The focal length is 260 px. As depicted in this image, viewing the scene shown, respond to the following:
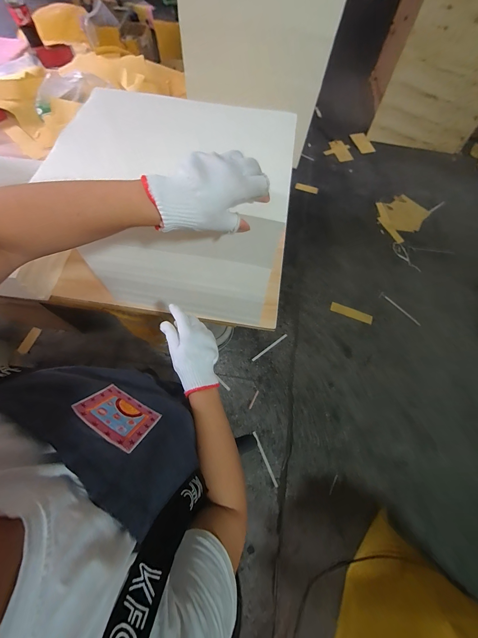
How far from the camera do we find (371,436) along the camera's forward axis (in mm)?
1317

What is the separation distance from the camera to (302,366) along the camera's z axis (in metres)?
1.455

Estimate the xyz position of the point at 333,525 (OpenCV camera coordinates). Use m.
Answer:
(0.394, 0.865, 1.071)

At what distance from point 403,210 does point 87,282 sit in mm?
2183

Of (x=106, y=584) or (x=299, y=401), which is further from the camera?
(x=299, y=401)

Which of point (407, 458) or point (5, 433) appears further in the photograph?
point (407, 458)

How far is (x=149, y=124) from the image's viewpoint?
1.611 feet

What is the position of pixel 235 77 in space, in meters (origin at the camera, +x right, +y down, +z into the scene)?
(-0.011, -0.663, 0.702)

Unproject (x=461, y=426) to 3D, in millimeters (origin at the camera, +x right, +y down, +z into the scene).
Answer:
(1109, 532, 1270)

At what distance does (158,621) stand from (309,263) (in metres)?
1.664

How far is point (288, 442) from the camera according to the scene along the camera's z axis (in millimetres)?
1252

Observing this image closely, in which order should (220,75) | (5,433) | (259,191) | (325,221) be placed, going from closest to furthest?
(5,433), (259,191), (220,75), (325,221)

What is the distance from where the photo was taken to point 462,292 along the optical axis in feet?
5.373

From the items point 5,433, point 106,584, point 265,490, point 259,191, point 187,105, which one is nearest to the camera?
point 106,584

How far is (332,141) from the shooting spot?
2.252 metres

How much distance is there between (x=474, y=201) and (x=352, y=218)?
37.71 inches

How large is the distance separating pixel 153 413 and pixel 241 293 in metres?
0.288

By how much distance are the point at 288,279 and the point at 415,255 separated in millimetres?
951

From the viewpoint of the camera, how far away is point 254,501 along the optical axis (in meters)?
1.160

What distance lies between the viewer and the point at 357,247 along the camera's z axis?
1786 mm

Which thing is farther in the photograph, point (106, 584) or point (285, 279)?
point (285, 279)

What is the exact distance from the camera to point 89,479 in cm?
21.9

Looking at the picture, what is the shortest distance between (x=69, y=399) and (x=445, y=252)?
2.272m
